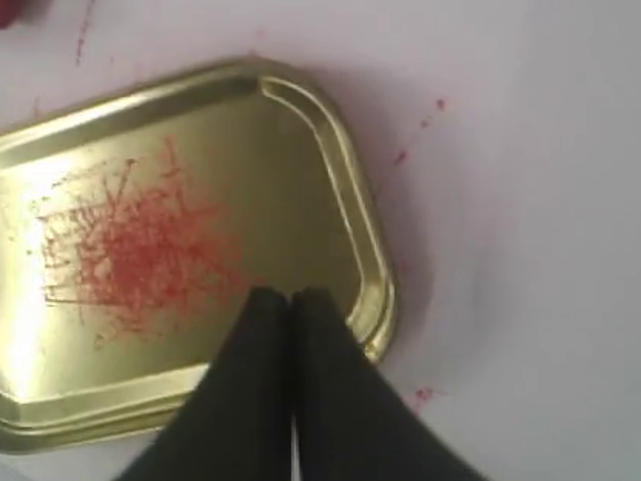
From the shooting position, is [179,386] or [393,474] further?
[179,386]

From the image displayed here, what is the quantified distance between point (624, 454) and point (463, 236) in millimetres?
64

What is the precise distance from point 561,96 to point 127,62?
103 millimetres

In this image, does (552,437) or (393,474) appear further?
(552,437)

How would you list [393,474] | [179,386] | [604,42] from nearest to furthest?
[393,474] → [604,42] → [179,386]

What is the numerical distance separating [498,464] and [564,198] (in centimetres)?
6.9

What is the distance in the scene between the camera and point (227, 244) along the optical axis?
19.0cm

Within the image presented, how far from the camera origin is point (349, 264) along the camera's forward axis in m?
0.19

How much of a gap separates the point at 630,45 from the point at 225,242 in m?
0.10

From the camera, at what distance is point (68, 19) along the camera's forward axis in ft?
0.60

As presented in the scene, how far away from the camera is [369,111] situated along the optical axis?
0.18 m

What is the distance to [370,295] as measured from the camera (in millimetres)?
186

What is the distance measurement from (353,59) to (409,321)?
6.5cm

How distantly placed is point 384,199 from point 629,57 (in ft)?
0.20

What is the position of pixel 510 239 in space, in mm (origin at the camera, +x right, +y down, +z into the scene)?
(44, 0, 181)

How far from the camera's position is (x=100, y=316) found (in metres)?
0.20

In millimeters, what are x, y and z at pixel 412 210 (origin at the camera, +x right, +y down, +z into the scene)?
(22, -7, 183)

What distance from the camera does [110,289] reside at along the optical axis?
7.82 inches

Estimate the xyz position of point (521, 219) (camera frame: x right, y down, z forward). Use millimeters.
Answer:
(46, -5, 179)

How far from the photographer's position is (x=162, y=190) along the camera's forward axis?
189 millimetres

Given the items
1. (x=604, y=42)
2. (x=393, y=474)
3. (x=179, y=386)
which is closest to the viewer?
(x=393, y=474)

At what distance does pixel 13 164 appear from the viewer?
0.632 ft
